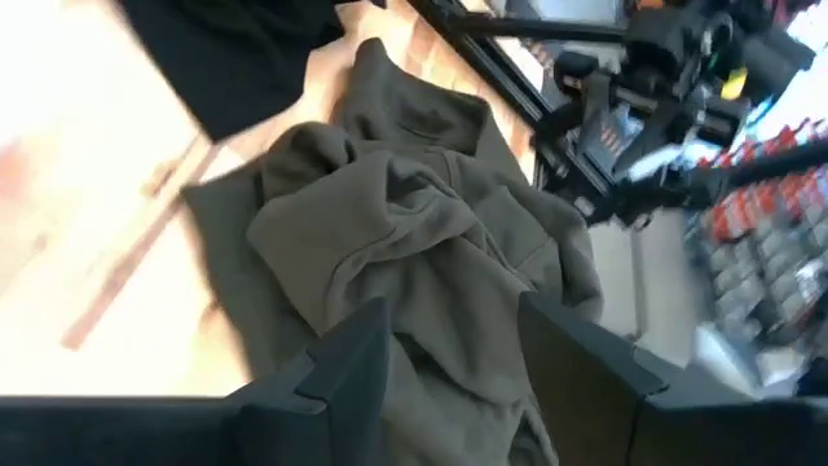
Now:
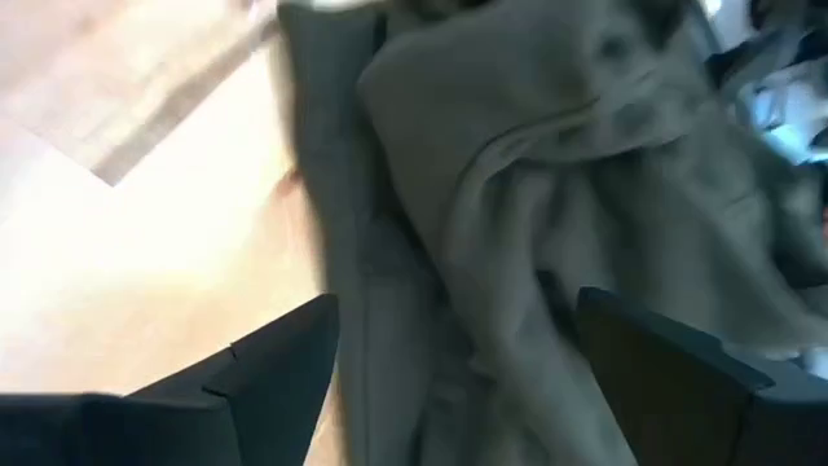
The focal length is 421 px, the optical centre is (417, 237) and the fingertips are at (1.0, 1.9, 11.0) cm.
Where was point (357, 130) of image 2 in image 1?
[253, 264]
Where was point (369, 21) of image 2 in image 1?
[248, 182]
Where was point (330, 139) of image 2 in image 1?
[235, 275]
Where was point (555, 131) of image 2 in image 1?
[383, 245]
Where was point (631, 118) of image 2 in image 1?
[433, 224]
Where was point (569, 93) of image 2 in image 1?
[375, 230]
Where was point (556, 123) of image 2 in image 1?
[380, 243]
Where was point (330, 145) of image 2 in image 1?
[235, 279]
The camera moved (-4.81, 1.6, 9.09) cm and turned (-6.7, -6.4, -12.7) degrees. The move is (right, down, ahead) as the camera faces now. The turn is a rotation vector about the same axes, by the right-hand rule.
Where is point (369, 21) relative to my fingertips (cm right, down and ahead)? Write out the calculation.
Match in image 1: (248, 182)
Lens distortion: small
Corrected for the turn = (248, 182) rotated by (6.7, 6.4, 12.7) degrees = (318, 103)
Shift in y = 103 - 21 = 82 px
Pixels from centre = 103 - 237 = -134 px
Depth = (focal length × move down - pixels from centre × move ahead) / shift = (421 × 1.6 - (-134) × 9.09) / 82 = (673.6 - (-1218.06)) / 82 = 1891.66 / 82 = 23.1 cm
Right of the camera = (x - centre x) × depth / focal length = (369 - 417) × 23.1 / 421 = -2.6 cm
Down from the camera = (y - centre y) × depth / focal length = (21 - 237) × 23.1 / 421 = -11.9 cm
From the fingertips = (right, down, depth) - fingertips = (-2.6, -11.9, 23.1) - (1.0, 1.9, 11.0) = (-3.6, -13.8, 12.1) cm
Between the fingers? no
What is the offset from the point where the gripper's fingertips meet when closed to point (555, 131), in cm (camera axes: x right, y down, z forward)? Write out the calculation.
Match in image 1: (383, 245)
Lens distortion: small
Corrected for the turn = (383, 245) rotated by (6.7, 6.4, 12.7) degrees = (434, 194)
Shift in x = 434 - 555 = -121 px
Pixels from centre = 434 - 417 = 17 px
Depth = (focal length × move right - pixels from centre × move ahead) / shift = (421 × (-4.81) - 17 × 9.09) / (-121) = (-2025.01 - 154.53) / (-121) = -2179.54 / (-121) = 18.0 cm
Right of the camera = (x - centre x) × depth / focal length = (555 - 417) × 18.0 / 421 = 5.9 cm
Down from the camera = (y - centre y) × depth / focal length = (131 - 237) × 18.0 / 421 = -4.5 cm
From the fingertips = (right, down, depth) - fingertips = (5.9, -4.5, 18.0) - (1.0, 1.9, 11.0) = (4.9, -6.4, 7.0) cm
Between the fingers? no
